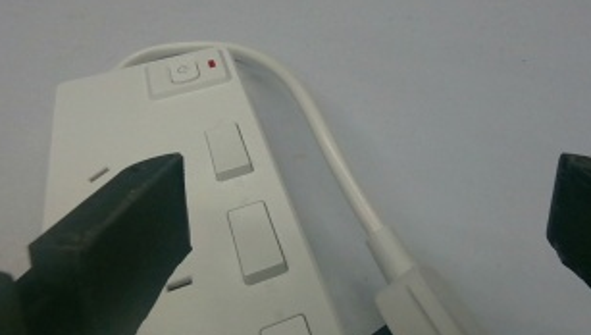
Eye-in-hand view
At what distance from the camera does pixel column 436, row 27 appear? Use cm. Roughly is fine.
Around 26 centimeters
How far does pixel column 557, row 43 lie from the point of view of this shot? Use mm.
Around 245 millimeters
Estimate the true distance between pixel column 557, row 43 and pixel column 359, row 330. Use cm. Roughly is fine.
Around 22 centimeters
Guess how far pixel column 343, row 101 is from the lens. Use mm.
Around 224 millimeters
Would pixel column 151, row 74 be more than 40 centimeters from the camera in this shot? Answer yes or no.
No
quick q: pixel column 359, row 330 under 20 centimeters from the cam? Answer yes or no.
Yes
